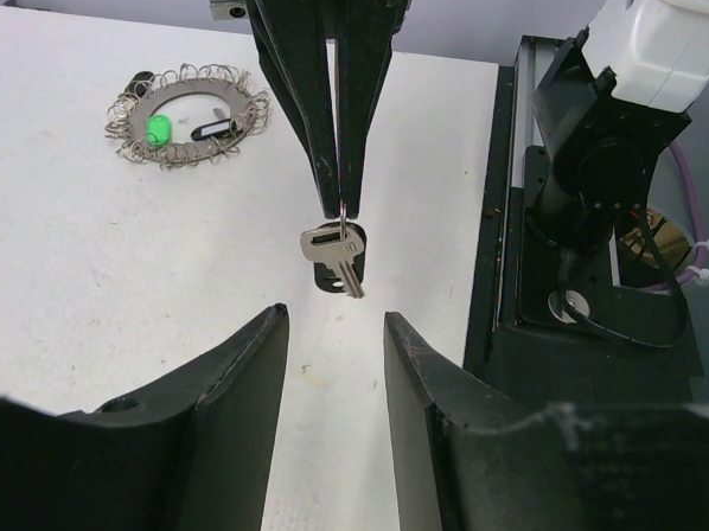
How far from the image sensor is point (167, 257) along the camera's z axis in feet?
1.258

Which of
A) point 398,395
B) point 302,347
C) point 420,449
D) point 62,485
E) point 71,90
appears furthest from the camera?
point 71,90

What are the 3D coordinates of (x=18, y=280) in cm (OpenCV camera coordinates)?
(-27.3, 1.2, 37.1)

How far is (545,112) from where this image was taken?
12.06 inches

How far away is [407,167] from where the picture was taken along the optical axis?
443mm

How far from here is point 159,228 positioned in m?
0.402

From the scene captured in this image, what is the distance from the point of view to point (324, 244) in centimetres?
18.2

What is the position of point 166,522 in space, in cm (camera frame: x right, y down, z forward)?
(-2.6, 3.5, 6.3)

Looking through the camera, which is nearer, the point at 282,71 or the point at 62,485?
the point at 62,485

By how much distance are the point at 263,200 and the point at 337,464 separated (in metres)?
0.235

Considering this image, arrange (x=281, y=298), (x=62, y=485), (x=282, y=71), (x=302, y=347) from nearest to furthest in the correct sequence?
(x=62, y=485) < (x=282, y=71) < (x=302, y=347) < (x=281, y=298)

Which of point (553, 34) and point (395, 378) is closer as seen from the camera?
point (395, 378)

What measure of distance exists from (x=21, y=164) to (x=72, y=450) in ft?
1.715

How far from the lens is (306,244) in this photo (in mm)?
183

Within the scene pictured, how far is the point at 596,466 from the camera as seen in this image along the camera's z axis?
0.031m

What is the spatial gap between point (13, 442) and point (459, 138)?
0.474 meters

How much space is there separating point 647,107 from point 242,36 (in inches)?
19.38

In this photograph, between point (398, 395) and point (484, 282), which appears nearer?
point (398, 395)

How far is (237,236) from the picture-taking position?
0.396m

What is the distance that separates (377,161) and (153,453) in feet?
1.364

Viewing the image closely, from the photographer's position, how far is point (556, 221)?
0.359 m

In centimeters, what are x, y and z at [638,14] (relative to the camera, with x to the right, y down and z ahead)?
(14.6, -12.9, 23.8)

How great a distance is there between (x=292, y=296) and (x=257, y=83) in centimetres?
28.9
